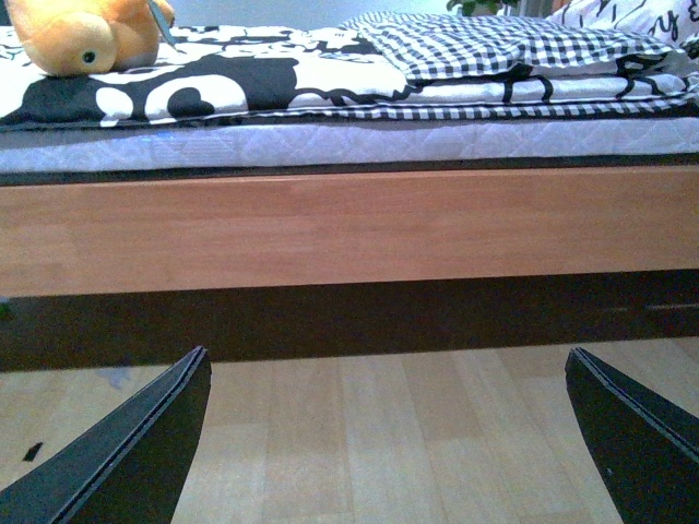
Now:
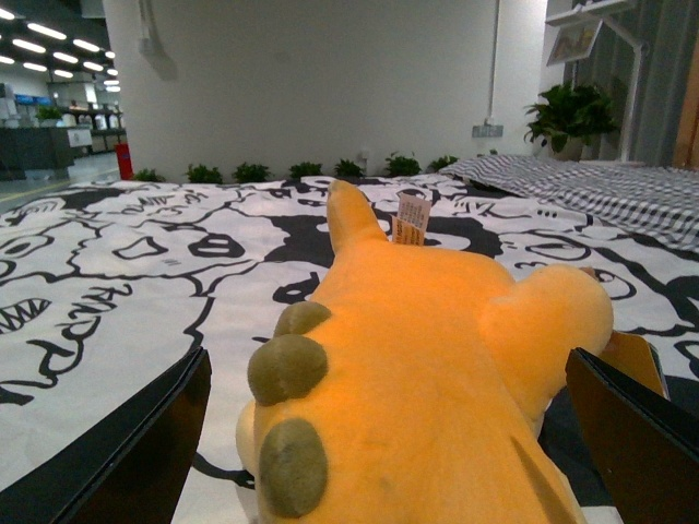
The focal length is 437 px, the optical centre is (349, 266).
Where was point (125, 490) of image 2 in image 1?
on the gripper
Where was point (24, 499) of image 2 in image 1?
on the gripper
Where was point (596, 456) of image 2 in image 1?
on the gripper
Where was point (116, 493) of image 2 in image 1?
on the gripper
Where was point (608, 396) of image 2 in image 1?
on the gripper
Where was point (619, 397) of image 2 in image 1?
on the gripper
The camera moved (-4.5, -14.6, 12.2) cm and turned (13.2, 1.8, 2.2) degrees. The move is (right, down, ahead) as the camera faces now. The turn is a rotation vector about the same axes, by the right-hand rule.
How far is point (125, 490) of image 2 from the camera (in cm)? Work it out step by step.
Match in image 1: it moves with the camera, so can't triangulate
Depth ≈ 6.9 cm
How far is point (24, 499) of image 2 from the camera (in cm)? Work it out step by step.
Match in image 1: it moves with the camera, so can't triangulate
Depth ≈ 5.9 cm
